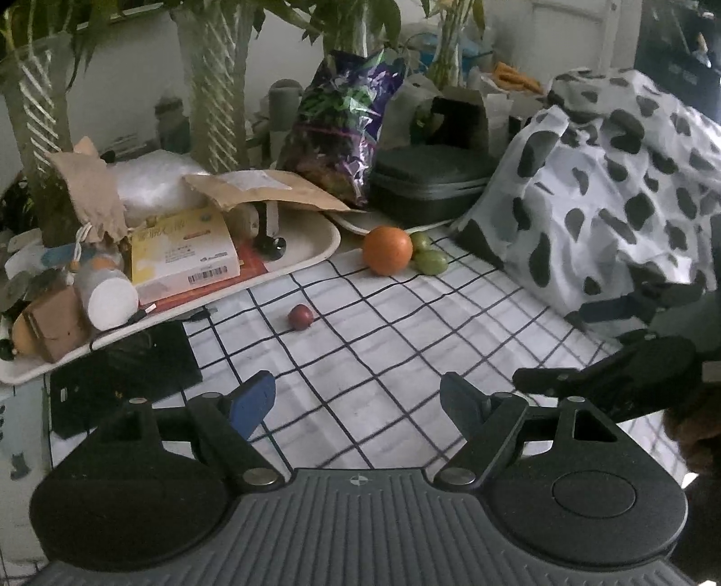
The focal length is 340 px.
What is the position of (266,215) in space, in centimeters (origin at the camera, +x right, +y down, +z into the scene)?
(-10.4, -9.6, 36.0)

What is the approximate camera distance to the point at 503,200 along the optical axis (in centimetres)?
38.2

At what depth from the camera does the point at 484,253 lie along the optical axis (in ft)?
1.29

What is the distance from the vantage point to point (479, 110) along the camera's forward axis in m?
0.47

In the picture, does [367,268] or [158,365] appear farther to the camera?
[367,268]

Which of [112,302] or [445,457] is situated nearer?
[445,457]

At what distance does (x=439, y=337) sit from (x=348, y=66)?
0.38 metres

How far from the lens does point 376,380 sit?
0.26 metres

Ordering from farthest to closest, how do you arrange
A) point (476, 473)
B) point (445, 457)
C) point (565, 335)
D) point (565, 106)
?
point (565, 106)
point (565, 335)
point (445, 457)
point (476, 473)

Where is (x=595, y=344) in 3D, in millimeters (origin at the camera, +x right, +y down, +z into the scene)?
(264, 49, 304)

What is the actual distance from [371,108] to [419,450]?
381 millimetres

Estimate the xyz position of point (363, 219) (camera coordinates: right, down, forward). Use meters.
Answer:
(0.007, -0.101, 0.410)

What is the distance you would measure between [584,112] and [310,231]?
0.55 metres

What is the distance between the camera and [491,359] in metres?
0.28

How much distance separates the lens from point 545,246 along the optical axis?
13.53 inches

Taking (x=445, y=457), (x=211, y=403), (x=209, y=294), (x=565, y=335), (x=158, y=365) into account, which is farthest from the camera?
(x=565, y=335)

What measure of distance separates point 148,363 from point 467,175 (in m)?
0.41

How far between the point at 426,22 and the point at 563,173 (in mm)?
843

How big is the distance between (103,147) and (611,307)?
99.7 centimetres

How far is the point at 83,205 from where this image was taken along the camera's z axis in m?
0.22

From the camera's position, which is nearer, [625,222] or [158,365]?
[158,365]

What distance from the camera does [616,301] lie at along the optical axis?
21.7cm

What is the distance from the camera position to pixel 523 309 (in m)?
0.33
